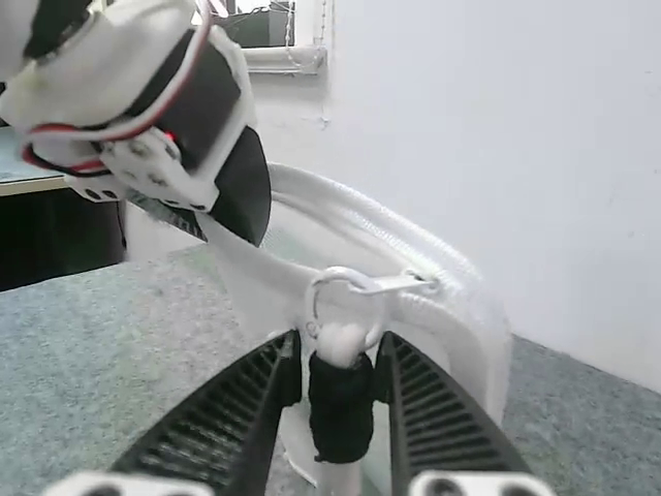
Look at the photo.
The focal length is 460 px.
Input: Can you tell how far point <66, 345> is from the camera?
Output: 41.9 cm
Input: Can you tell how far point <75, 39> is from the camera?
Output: 12.5 cm
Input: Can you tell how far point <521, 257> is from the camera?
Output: 49.5 cm
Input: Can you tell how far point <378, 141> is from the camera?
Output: 58.5 cm
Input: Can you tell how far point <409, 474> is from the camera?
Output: 7.9 cm
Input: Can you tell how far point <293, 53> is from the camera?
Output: 63.1 cm
